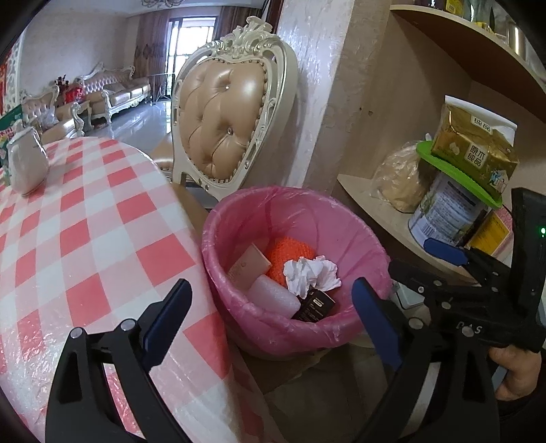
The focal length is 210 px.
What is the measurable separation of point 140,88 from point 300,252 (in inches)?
201.05

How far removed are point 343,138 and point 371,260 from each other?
0.233 metres

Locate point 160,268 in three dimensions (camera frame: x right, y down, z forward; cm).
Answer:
(-12.3, 4.9, 20.4)

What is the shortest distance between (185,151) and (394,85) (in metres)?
0.657

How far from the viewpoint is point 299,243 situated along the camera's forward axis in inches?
14.80

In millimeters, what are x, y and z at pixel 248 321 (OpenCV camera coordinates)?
(-22, 92, 181)

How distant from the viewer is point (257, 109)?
0.427 m

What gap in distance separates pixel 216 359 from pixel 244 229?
8.57 inches

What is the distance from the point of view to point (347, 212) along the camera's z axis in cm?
32.3

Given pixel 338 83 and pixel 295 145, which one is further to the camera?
pixel 295 145

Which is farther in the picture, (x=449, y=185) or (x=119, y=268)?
(x=449, y=185)

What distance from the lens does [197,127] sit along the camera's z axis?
555mm

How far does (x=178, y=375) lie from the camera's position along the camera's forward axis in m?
0.130

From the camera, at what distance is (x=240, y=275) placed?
334mm

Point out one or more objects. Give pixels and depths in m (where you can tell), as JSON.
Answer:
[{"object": "pink bag", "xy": [238, 317], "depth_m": 0.188}, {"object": "beige box", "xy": [248, 268], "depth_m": 0.336}, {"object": "dark box", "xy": [314, 306], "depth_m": 0.300}, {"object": "crumpled white tissue", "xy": [310, 272], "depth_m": 0.310}, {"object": "red-and-white checked cloth", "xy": [85, 238]}, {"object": "white jug", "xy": [25, 163]}]

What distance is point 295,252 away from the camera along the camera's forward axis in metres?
0.362

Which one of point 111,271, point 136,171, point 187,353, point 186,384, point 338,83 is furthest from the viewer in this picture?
point 136,171

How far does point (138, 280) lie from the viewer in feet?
0.609
